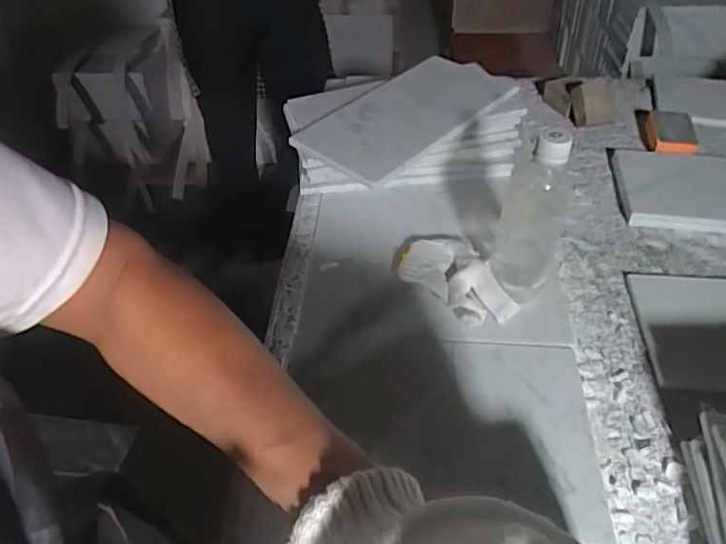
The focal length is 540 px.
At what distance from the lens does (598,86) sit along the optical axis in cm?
93.0

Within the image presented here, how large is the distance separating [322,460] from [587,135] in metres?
0.81

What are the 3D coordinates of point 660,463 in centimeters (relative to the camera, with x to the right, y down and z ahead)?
(27.6, 17.8, 50.7)

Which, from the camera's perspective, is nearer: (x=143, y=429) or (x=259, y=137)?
(x=143, y=429)

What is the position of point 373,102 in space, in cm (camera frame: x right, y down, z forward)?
(1.5, -24.1, 77.2)

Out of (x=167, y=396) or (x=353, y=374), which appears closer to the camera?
(x=167, y=396)

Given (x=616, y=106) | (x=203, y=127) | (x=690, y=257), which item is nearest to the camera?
(x=690, y=257)

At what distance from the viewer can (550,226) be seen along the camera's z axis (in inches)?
21.76

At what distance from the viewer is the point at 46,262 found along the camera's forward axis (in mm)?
256

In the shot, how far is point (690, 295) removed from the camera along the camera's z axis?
2.093 ft

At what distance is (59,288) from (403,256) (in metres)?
0.44

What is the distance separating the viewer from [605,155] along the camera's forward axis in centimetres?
85.3

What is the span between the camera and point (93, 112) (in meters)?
1.78

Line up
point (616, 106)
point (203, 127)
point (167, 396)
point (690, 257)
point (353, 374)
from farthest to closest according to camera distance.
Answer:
point (203, 127) → point (616, 106) → point (690, 257) → point (353, 374) → point (167, 396)

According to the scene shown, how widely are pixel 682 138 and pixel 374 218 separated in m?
0.51

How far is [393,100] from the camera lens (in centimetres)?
77.0

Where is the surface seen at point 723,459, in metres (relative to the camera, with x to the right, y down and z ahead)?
(0.307, 0.160, 0.466)

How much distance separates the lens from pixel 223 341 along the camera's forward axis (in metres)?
0.29

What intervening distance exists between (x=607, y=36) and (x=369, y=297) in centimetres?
171.3

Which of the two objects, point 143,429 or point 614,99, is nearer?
point 143,429

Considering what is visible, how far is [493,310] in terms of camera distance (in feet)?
2.00

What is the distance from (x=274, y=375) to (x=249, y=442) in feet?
0.14

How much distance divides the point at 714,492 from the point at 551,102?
0.70m
